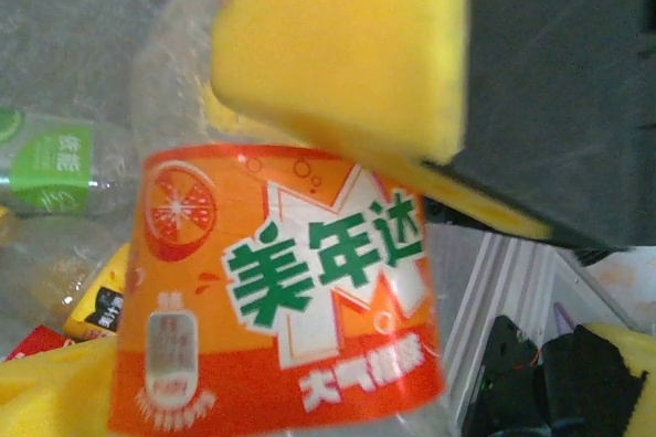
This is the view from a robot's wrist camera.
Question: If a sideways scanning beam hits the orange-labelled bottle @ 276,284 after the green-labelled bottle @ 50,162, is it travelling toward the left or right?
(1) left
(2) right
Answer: 2

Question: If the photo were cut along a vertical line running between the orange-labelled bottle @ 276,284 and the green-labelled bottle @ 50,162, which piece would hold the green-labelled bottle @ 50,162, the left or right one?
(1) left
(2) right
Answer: 1

